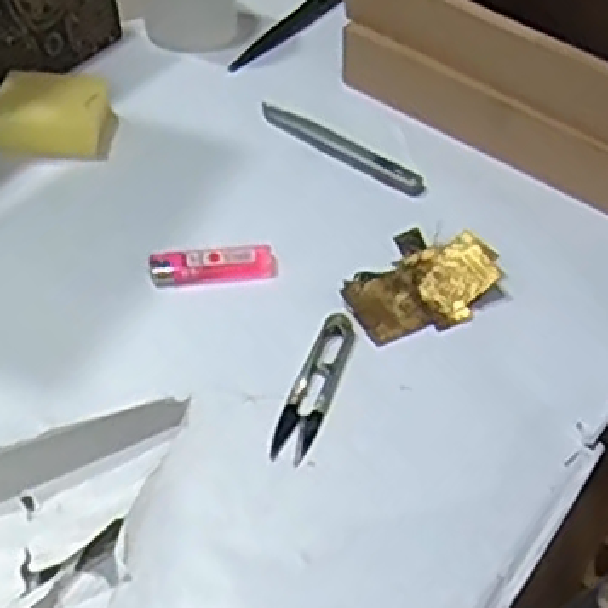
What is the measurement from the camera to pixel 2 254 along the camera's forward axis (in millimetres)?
638

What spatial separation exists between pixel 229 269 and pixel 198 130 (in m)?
0.16

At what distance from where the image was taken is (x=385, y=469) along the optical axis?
52.7 centimetres

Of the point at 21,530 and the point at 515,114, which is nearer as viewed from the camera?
the point at 21,530

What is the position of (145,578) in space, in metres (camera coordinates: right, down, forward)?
(-0.076, 0.132, 0.486)

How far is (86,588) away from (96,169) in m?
0.31

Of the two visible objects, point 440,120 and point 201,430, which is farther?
point 440,120

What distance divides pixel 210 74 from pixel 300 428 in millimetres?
343

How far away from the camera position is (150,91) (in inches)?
30.22

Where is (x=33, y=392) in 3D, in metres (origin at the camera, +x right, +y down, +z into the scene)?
(-0.148, 0.048, 0.558)

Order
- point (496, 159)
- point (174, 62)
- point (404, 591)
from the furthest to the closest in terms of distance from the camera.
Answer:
point (174, 62)
point (496, 159)
point (404, 591)

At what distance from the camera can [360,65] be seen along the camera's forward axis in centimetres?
74.6

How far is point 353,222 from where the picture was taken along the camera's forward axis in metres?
0.66

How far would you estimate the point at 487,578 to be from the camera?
47.5 cm

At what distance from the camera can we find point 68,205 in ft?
2.19

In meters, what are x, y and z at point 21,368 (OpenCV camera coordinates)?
(-0.158, 0.036, 0.571)

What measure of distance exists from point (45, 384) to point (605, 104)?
0.38 m

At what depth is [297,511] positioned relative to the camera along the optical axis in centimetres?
51.1

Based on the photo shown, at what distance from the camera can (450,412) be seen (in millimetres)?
551

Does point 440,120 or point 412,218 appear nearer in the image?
point 412,218

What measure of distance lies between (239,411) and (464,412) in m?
0.13

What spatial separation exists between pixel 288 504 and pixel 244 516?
0.077ft

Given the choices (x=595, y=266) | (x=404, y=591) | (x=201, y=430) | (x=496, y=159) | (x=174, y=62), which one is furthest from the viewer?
(x=174, y=62)
